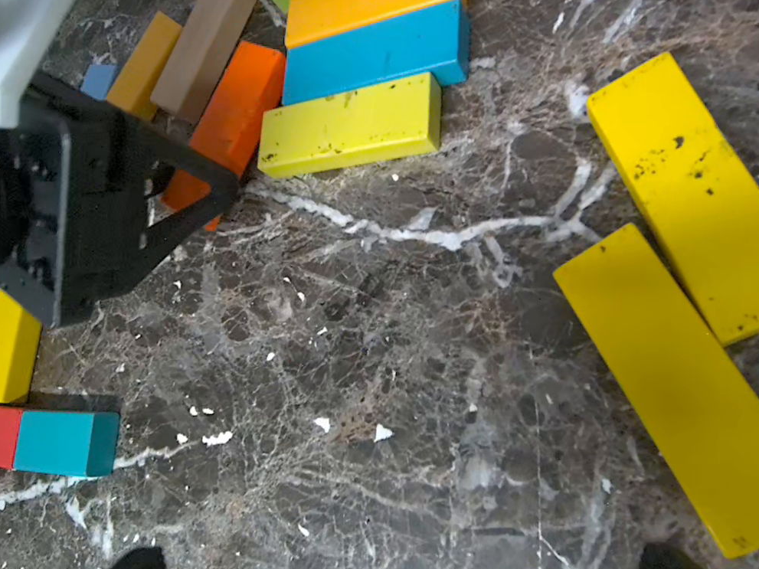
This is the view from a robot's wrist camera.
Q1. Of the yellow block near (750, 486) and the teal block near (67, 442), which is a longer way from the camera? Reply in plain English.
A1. The teal block sits farther back.

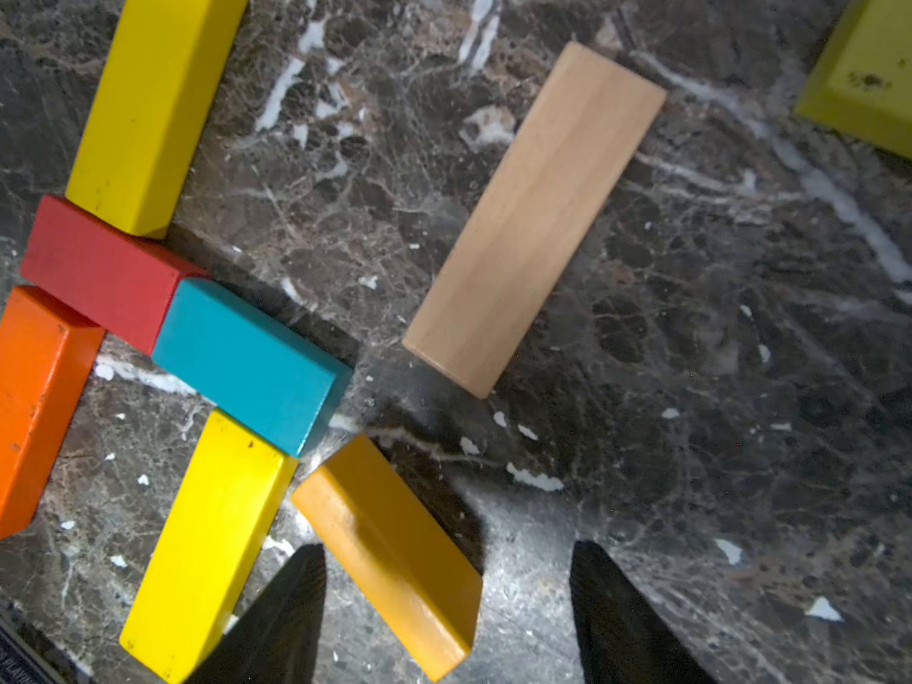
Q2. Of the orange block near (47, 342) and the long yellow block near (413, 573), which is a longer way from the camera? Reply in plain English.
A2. The orange block sits farther back.

